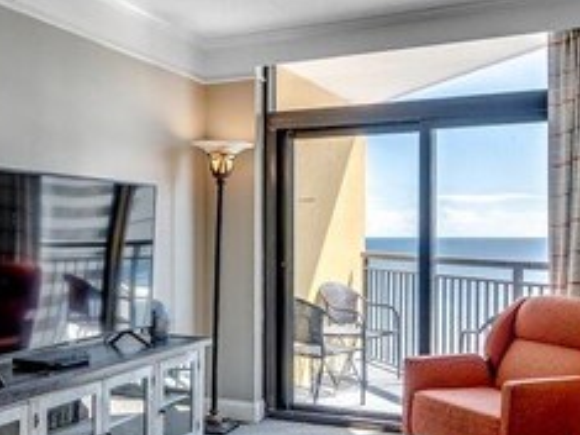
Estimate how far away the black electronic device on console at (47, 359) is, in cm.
297.6
